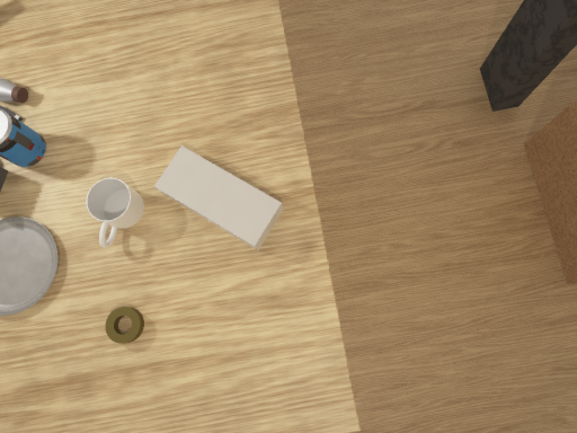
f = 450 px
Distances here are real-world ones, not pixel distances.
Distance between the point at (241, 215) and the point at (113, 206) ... 258 mm
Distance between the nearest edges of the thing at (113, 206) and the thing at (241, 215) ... 39 mm
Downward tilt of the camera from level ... 77 deg
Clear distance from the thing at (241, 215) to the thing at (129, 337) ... 199 mm
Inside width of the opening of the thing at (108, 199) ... 76 mm
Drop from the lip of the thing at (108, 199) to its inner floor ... 63 mm
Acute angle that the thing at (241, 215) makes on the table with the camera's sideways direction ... 31 deg
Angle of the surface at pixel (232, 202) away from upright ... 90 deg
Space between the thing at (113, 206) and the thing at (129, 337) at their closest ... 107 mm
